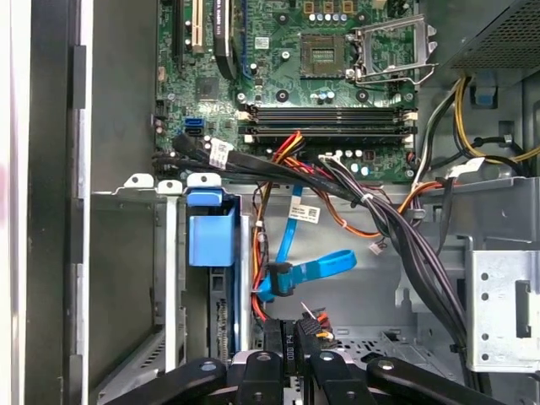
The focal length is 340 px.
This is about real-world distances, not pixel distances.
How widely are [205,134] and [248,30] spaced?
0.108 m

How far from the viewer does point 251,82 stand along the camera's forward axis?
317 millimetres

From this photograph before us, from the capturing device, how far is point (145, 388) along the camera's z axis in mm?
94

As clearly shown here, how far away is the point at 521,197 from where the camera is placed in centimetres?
17.9

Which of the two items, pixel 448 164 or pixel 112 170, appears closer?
pixel 112 170

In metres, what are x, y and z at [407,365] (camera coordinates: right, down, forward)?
(0.045, 0.052, 0.108)

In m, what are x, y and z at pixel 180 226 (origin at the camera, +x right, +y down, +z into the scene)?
(-0.047, 0.011, 0.181)

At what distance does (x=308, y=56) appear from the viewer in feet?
1.035

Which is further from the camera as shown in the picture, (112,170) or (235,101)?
(235,101)

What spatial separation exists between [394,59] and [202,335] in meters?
0.292

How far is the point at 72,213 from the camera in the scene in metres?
0.162

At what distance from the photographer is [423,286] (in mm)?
202

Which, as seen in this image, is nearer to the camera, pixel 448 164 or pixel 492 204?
pixel 492 204

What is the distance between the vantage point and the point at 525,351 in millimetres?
165

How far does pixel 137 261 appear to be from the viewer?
0.934 ft

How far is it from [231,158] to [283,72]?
0.126 meters

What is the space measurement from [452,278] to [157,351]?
0.269 metres

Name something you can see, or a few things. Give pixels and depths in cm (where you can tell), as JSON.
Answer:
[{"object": "flat bright blue ribbon cable", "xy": [325, 266]}, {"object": "green motherboard", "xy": [278, 51], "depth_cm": 31.8}]
